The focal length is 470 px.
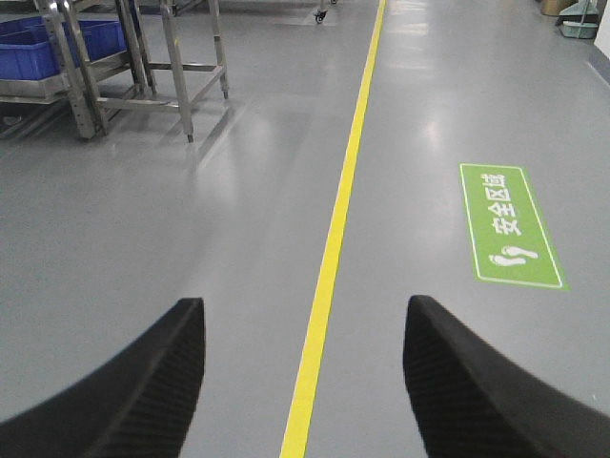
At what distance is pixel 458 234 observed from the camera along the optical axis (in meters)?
1.776

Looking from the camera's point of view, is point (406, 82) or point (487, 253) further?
point (406, 82)

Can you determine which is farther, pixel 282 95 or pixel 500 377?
pixel 282 95

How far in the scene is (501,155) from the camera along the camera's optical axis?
7.402ft

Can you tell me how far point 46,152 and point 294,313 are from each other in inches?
65.55

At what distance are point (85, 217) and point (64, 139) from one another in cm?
78.1

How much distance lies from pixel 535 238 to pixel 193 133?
171.0cm

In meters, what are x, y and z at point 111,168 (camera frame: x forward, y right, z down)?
(2.225, -0.903, -0.212)

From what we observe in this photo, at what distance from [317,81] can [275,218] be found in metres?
1.521

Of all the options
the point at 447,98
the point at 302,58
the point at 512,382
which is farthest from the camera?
the point at 302,58

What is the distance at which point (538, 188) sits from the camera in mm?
2019

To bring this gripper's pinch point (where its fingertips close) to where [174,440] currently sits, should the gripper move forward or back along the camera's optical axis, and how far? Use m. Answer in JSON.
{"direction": "back", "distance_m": 0.024}

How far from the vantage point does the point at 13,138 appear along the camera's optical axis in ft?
8.191

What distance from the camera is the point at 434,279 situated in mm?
1586

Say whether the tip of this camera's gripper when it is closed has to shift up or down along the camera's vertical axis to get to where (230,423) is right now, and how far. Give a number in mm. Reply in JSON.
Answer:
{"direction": "down", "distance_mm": 494}

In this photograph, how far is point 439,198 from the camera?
6.460ft

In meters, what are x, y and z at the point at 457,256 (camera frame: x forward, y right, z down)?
(1.677, 0.543, 0.152)

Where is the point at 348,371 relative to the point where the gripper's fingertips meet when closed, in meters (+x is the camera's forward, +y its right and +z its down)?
(1.176, 0.121, 0.405)

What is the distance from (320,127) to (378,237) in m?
0.963

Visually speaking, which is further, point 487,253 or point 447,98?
point 447,98

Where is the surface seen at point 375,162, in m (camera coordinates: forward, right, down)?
(2.222, 0.335, -0.240)

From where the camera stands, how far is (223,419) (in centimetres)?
119.2

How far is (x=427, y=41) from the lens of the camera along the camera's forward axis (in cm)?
373.0

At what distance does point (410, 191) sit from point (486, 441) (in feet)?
6.536

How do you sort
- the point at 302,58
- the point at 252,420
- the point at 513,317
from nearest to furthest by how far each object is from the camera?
the point at 252,420 → the point at 513,317 → the point at 302,58

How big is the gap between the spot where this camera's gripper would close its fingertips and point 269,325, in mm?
1351

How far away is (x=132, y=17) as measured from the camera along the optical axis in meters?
2.717
